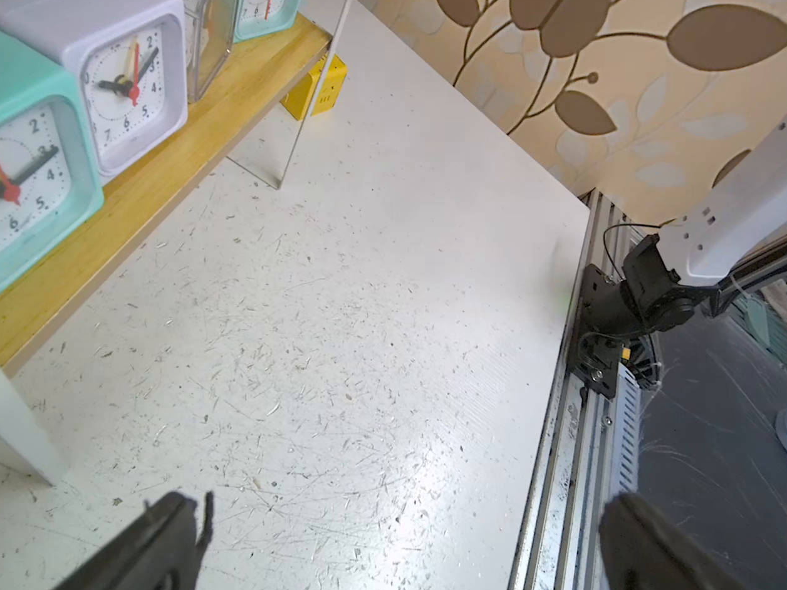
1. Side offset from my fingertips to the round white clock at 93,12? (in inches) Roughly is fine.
Left 4 inches.
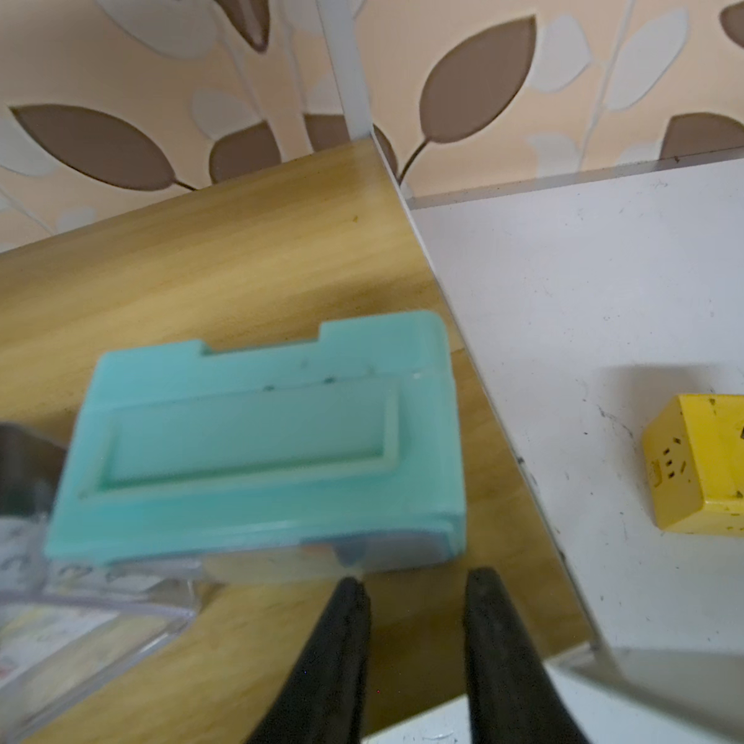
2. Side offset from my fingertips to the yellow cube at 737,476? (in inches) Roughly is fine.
Right 6 inches.
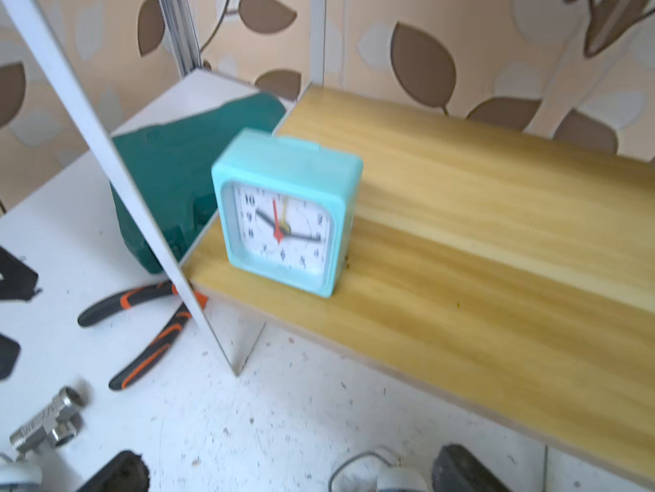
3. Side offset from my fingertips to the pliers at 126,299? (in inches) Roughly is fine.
Left 7 inches.
